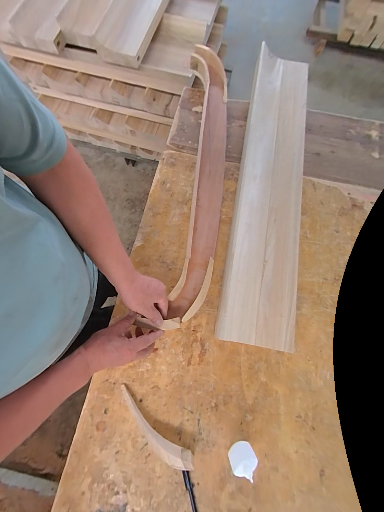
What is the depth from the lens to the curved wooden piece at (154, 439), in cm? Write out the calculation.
Edges: (123, 396), (193, 466)
Real span parallel to the image plane ≈ 20.3 cm
Span in pixels = √((193 - 123)² + (466 - 396)²) = 99 px
Focal length ≈ 210 px
Distance from the camera = focal length × real span / span in pixels = 210 × 20.3 / 99 = 43.1 cm
